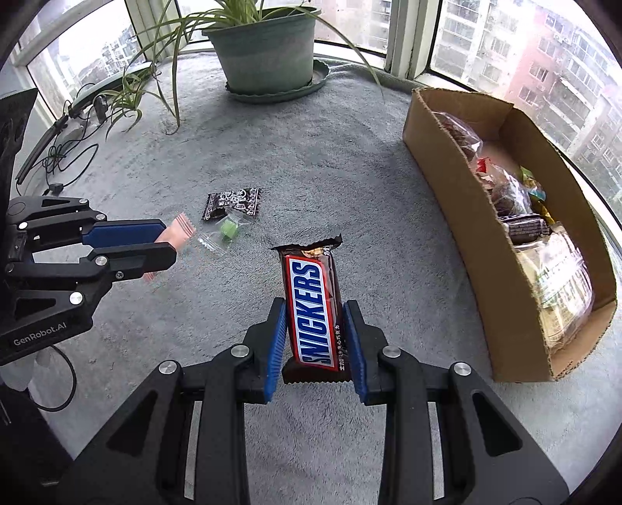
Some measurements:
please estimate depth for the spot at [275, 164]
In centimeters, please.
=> 21.2 centimeters.
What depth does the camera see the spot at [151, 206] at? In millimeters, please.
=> 202 millimeters.
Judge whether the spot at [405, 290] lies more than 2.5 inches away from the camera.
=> Yes.
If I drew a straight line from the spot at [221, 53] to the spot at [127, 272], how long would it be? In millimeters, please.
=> 269 millimeters.
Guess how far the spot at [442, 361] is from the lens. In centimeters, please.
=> 13.2 centimeters.
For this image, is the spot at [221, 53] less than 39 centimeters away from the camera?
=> Yes.
